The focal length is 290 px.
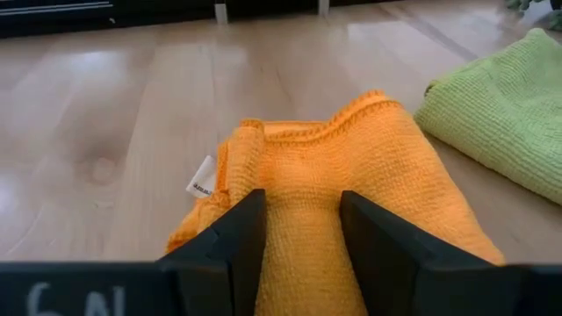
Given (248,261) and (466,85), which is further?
(466,85)

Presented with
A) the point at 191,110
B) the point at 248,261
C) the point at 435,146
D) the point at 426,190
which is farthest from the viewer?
the point at 191,110

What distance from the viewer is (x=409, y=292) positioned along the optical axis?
0.205 ft

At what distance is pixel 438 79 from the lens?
0.536ft

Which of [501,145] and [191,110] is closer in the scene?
[501,145]

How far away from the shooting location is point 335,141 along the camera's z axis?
0.123 meters

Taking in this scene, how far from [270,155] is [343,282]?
0.056 meters

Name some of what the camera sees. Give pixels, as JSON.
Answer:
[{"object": "small white label", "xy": [200, 178]}]

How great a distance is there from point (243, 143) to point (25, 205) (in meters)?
0.117

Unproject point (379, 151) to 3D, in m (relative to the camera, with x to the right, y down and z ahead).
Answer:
(0.039, -0.003, 0.113)

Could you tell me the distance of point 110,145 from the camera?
170mm

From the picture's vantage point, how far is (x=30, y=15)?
27.3cm

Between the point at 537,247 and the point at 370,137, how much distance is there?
0.087 meters

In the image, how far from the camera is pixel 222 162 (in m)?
0.122

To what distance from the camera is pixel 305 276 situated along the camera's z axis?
0.090 meters

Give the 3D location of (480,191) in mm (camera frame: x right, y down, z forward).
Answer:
(101, 17, 143)

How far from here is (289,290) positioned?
0.289 feet

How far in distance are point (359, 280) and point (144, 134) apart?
0.150 metres
